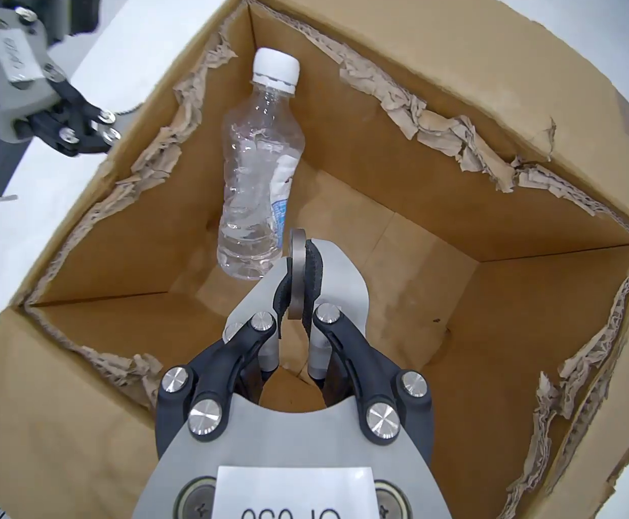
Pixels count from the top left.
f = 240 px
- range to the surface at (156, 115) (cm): 16.6
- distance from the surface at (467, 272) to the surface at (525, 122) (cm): 30.7
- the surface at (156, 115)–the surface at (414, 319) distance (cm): 42.1
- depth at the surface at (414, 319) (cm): 40.8
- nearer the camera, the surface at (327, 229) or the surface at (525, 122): surface at (525, 122)
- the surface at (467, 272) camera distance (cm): 41.1
